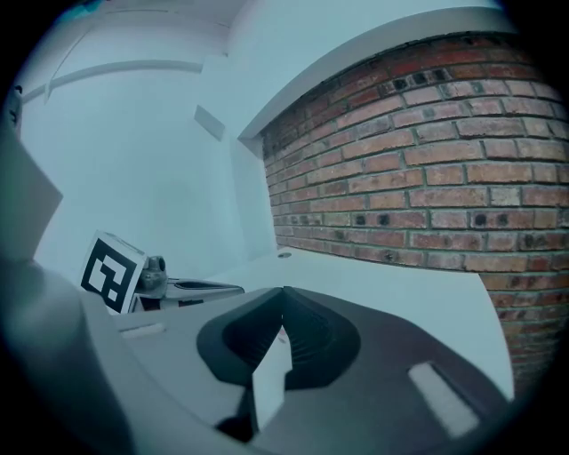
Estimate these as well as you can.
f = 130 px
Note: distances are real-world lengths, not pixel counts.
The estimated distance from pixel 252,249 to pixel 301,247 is 28 centimeters.
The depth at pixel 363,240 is 42 centimeters.
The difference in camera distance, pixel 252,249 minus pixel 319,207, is 20 centimeters.
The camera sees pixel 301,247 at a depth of 65 centimeters.
